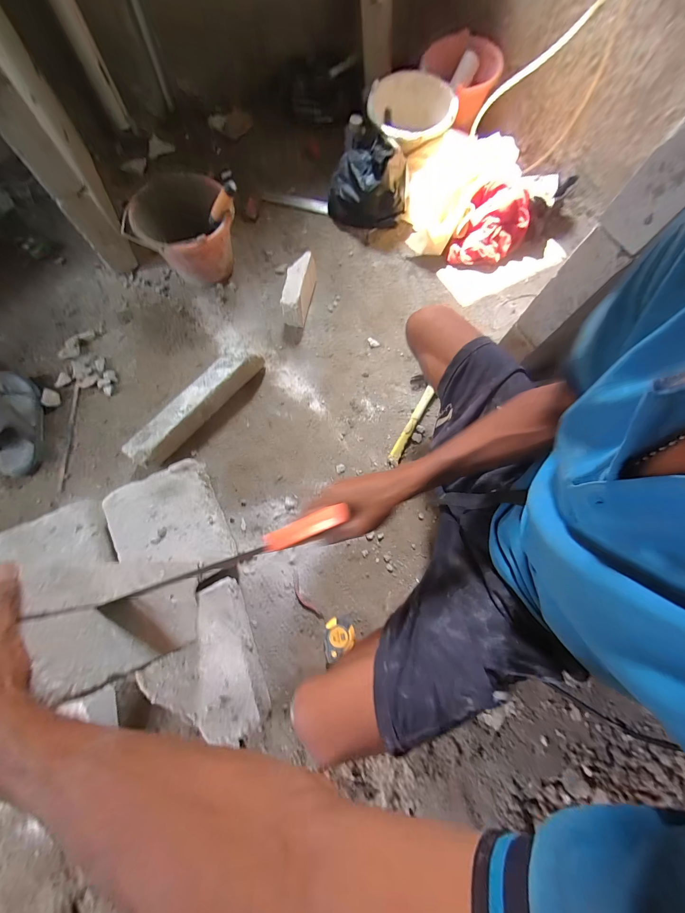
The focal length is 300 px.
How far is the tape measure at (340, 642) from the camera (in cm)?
62.7
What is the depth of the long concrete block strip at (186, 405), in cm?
73.9
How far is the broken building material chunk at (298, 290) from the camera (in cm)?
83.3
